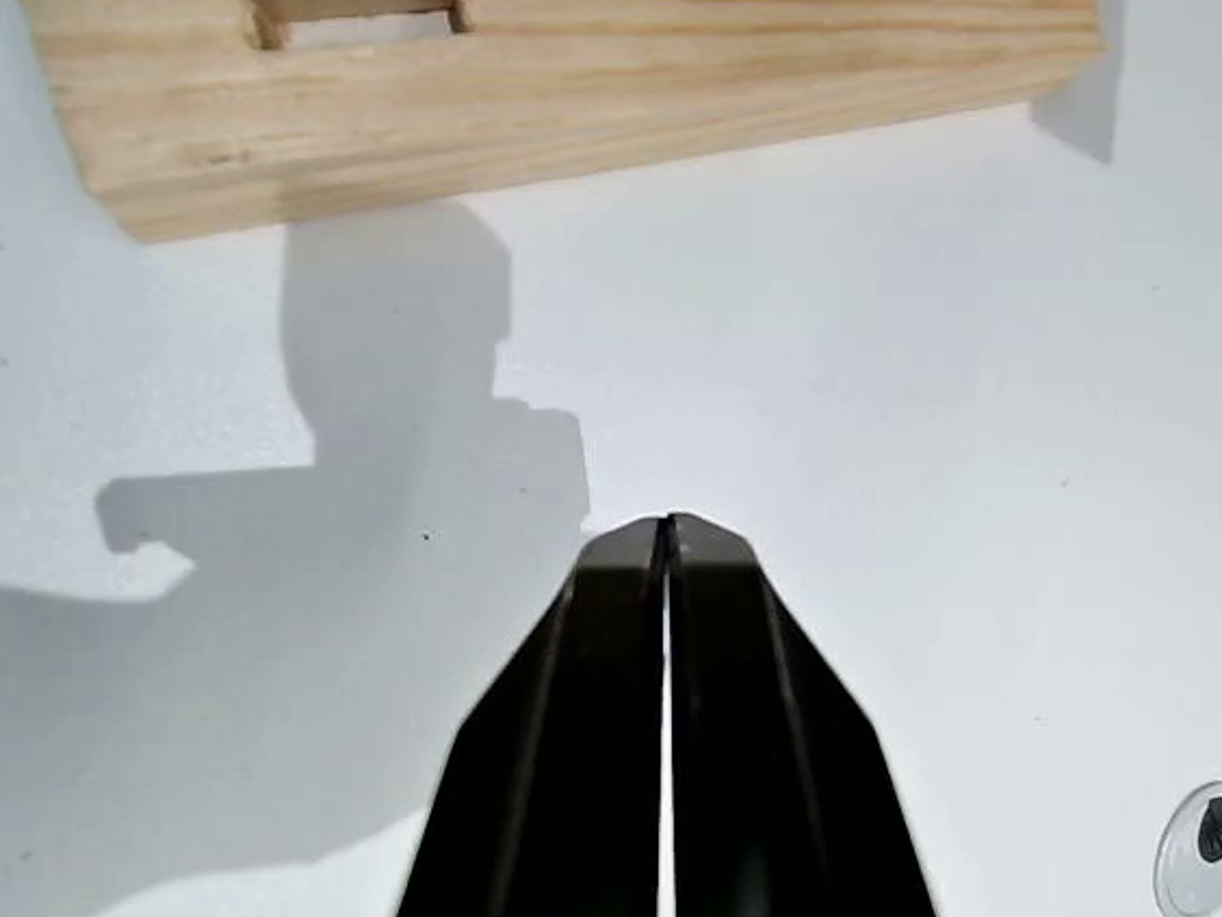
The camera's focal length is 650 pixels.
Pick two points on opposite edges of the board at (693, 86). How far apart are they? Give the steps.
Actual size ≈ 23.2 cm
Opposite edges: (48, 86), (1054, 86)
Size in the image = 1054 - 48 = 1006 px
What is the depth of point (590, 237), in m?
0.16
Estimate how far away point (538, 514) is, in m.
0.16
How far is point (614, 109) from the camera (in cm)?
13.0
